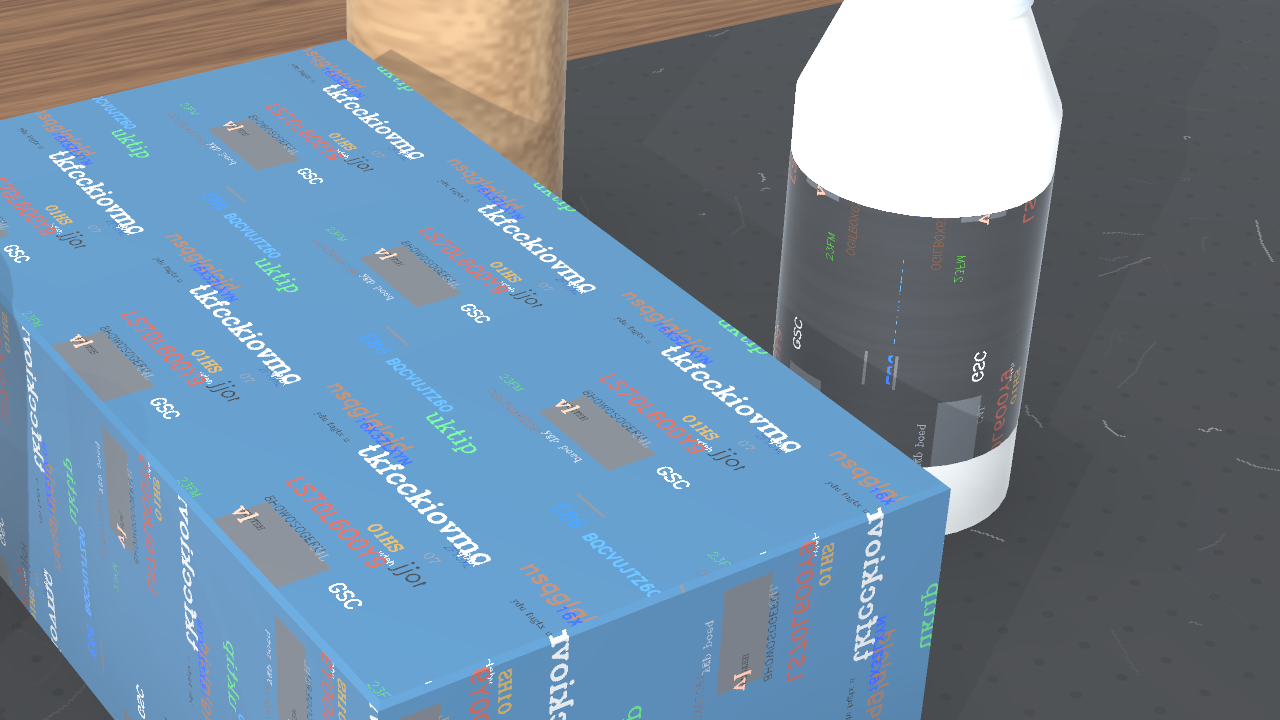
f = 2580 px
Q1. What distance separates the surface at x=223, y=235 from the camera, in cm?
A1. 40.3

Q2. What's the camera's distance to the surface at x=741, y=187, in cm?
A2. 55.4

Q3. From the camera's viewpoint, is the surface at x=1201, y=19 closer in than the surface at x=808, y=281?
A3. no

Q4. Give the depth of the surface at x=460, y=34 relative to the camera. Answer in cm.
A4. 48.5

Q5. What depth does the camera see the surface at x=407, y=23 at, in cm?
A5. 48.5

